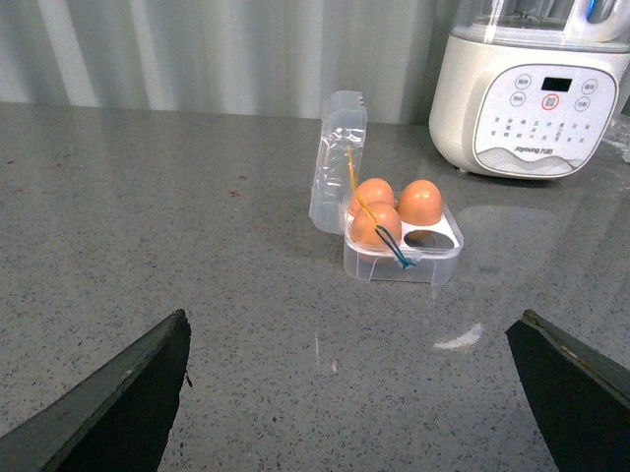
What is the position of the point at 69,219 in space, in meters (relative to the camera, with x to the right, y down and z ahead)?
(-0.249, -0.023, 0.397)

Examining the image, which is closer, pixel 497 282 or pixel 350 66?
pixel 497 282

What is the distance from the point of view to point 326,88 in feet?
2.36

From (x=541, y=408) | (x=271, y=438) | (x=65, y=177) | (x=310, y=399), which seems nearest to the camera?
(x=541, y=408)

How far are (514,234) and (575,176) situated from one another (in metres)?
0.25

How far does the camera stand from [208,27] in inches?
26.47

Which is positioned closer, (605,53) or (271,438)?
(271,438)

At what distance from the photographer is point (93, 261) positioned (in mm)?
339

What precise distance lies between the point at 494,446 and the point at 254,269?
8.44 inches

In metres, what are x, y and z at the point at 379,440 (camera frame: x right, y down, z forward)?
(0.035, 0.107, 0.210)

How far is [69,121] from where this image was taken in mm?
692

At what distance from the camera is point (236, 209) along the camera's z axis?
0.43 meters

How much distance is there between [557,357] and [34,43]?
2.968ft

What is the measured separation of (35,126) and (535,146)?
76.3 centimetres

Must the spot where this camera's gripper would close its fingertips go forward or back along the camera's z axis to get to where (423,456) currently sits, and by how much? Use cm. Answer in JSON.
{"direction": "forward", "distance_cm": 10.2}

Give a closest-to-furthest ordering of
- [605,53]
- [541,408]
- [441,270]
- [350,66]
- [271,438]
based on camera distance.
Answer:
[541,408], [271,438], [441,270], [605,53], [350,66]

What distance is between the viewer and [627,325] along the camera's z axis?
0.30 m

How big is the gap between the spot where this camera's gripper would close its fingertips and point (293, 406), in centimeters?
14.5

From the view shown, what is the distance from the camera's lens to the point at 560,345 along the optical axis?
0.08 meters

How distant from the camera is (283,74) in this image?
2.327 ft

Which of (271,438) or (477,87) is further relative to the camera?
(477,87)

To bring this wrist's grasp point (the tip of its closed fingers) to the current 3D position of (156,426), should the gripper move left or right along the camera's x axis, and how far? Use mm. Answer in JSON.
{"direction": "left", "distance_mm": 42}

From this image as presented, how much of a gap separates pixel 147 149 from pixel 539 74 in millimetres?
523

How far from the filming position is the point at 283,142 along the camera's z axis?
0.65 m

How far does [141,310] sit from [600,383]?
0.927 ft

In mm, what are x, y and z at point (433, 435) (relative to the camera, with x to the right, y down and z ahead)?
(65, 106, 214)

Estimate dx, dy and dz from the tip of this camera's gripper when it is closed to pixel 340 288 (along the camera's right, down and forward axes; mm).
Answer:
(12, 17, 220)
